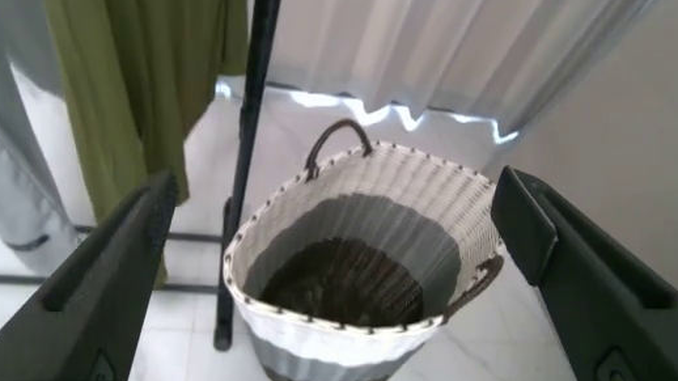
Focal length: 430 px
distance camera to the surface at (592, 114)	1215 mm
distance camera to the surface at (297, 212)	781 mm
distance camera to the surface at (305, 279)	1011 mm
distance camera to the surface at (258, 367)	906 mm
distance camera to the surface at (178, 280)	979 mm
